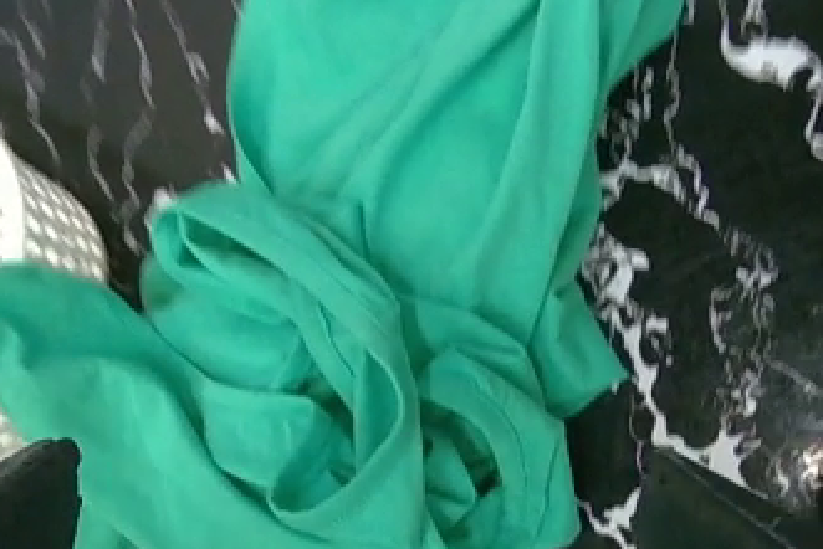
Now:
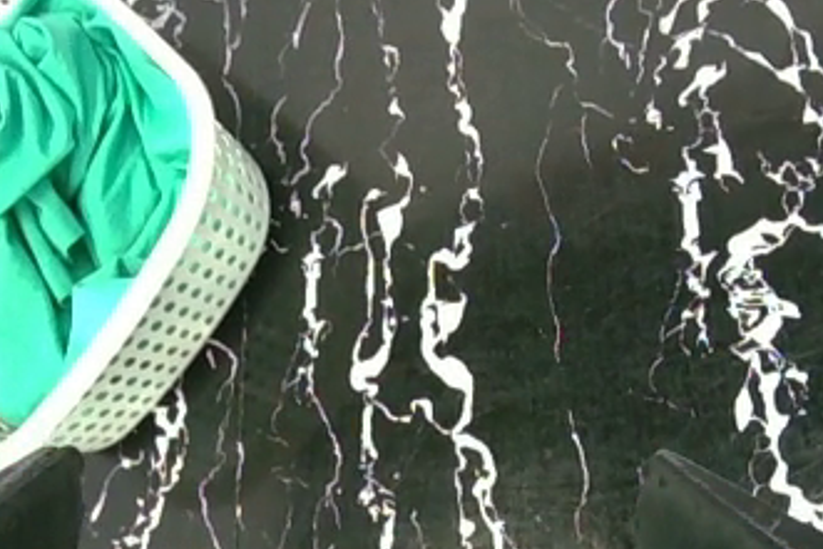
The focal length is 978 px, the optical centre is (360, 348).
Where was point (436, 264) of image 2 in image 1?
hidden
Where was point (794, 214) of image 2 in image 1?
[625, 162]
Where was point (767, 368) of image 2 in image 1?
[627, 323]
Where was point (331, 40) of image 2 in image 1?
[134, 61]
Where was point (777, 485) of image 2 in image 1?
[658, 439]
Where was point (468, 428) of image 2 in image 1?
hidden
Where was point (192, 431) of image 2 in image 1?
hidden
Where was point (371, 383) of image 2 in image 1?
hidden
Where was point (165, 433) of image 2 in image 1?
hidden
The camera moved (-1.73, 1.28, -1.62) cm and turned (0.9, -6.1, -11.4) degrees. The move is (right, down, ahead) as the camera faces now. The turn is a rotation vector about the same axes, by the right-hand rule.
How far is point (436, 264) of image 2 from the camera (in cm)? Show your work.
Same point in image 1: hidden, so can't triangulate
Depth by eye ≈ 46.4 cm
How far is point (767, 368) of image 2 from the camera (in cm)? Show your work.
Same point in image 1: (627, 323)
Lens distortion: small
Corrected for the turn = (627, 323) rotated by (-0.9, 6.1, 11.4) degrees = (740, 403)
Disparity in y = 403 - 368 = 35 px
Pixels from centre = 403 - 348 = 55 px
Depth = (focal length * move down - pixels from centre * move ahead) / disparity = (978 * 1.28 - 55 * (-1.62)) / 35 = (1251.84 - (-89.1)) / 35 = 1340.94 / 35 = 38.3 cm
